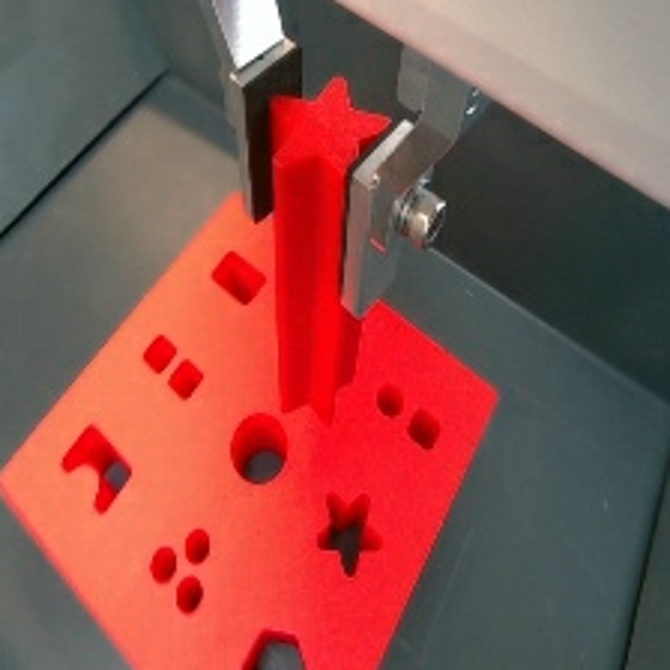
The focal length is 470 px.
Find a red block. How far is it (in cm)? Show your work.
Location: (136, 486)
Edges: (90, 363), (401, 605)
Apparent size = sqrt((401 - 90)**2 + (605 - 363)**2) = 394 px
Real size ~ 23.0 cm
Depth = focal length * real size / apparent size = 470 * 23.0 / 394 = 27.4 cm
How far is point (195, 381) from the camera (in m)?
0.329
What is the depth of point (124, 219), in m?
0.436
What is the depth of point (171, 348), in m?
0.330
